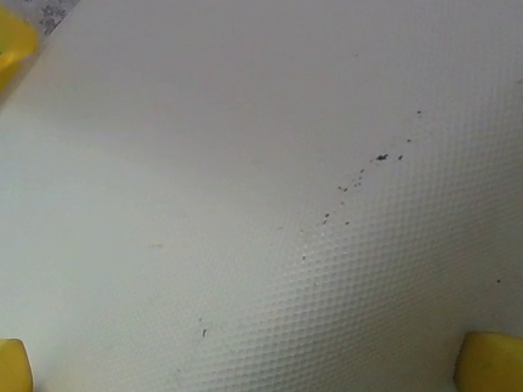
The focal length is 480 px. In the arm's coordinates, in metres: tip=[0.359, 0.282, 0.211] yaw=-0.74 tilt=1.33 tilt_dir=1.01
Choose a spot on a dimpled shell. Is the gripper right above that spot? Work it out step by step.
Dimpled shell: at (273, 131)
Spot straight below the gripper: (243, 359)
Gap right in the picture ≈ 0.023 m
Gap up in the picture ≈ 0.039 m
Picture right, in the arm's axes = (cos(yaw), sin(yaw)) = (cos(-0.74), sin(-0.74)) = (0.738, -0.674)
Picture up, in the arm's axes = (-sin(yaw), cos(yaw)) = (0.674, 0.738)
Move = gap right × picture right + gap up × picture up = 0.023 × (0.738, -0.674) + 0.039 × (0.674, 0.738) = (0.043, 0.013) m
Goal = tip + move = (0.359, 0.282) + (0.043, 0.013) = (0.402, 0.295) m
Distance to move = √(0.043² + 0.013²) = 0.045 m
Lined up (within 0.02 m)? 0.045 ≥ 0.02, so no
